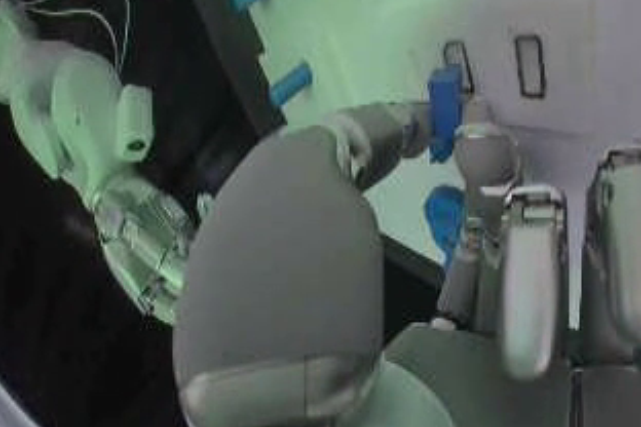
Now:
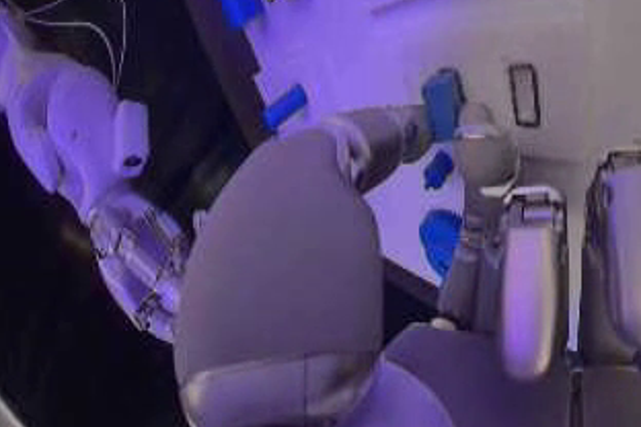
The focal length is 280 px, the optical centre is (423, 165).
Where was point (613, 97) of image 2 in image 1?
[617, 70]
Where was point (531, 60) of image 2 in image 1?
[536, 31]
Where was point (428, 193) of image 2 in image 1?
[433, 168]
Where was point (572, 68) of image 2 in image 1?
[576, 41]
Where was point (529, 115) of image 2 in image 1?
[534, 87]
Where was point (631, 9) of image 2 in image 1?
out of view
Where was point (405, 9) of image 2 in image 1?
out of view
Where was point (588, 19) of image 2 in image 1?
out of view
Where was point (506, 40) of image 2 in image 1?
[511, 12]
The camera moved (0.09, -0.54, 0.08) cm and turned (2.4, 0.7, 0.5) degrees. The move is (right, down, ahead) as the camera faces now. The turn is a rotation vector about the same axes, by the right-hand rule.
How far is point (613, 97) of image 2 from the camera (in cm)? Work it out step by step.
In image 1: (617, 70)
Lens distortion: too large to triangulate
Estimated depth ≈ 9.2 cm
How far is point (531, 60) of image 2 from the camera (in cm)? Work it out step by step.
In image 1: (536, 31)
Lens distortion: too large to triangulate
Estimated depth ≈ 10.3 cm
